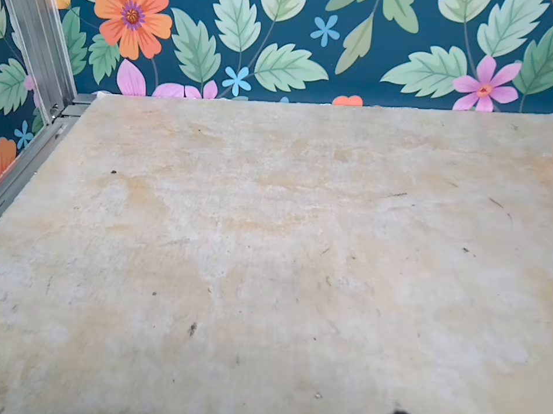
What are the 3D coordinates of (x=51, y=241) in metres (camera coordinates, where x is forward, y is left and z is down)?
(0.254, 0.161, 0.024)

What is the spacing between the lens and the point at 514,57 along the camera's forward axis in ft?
1.40

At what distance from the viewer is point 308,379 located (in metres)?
0.20

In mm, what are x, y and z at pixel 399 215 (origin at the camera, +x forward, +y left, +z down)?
(307, -85, 6)

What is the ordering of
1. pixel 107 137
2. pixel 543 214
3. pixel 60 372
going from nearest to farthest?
1. pixel 60 372
2. pixel 543 214
3. pixel 107 137

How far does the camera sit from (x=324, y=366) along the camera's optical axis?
0.688 feet

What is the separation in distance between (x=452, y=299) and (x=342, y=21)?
0.27 meters

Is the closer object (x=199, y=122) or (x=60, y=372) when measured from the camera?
(x=60, y=372)

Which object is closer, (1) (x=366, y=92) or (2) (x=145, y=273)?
(2) (x=145, y=273)

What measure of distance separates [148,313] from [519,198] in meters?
0.28

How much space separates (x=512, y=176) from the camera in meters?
0.36

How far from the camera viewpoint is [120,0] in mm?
396

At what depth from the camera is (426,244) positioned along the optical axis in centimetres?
28.7

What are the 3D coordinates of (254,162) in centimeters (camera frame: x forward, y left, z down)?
(34.7, 2.2, -3.7)

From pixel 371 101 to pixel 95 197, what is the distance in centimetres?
30.7

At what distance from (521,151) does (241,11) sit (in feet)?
0.94

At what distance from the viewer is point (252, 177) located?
1.076 ft

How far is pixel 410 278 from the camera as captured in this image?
26.2 cm

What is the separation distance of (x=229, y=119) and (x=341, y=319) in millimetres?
240

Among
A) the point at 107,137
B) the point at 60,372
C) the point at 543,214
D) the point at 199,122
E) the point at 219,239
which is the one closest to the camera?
the point at 60,372

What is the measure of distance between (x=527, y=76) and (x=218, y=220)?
1.124 feet

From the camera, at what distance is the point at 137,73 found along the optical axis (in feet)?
1.45

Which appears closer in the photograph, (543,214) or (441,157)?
(543,214)
